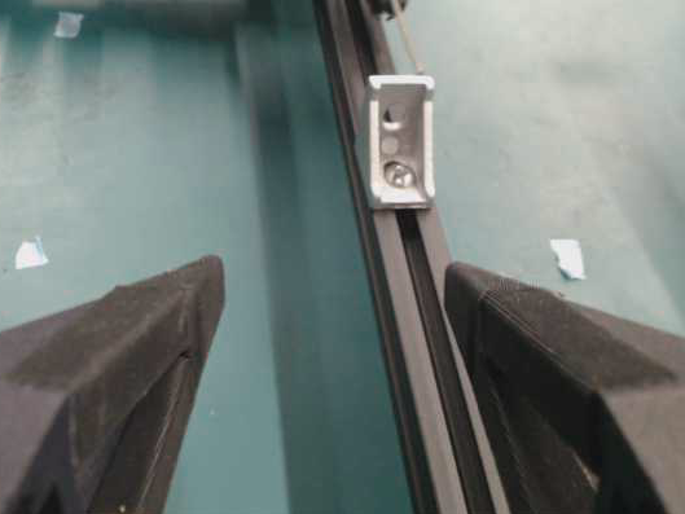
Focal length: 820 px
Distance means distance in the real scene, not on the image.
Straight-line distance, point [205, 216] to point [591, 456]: 20.0 cm.
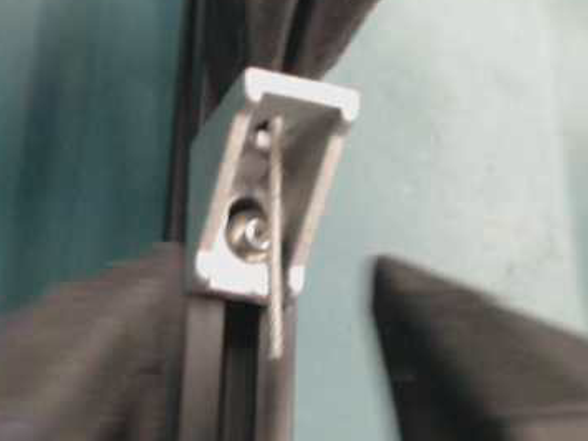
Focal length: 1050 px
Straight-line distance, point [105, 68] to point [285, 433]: 9.5 cm.
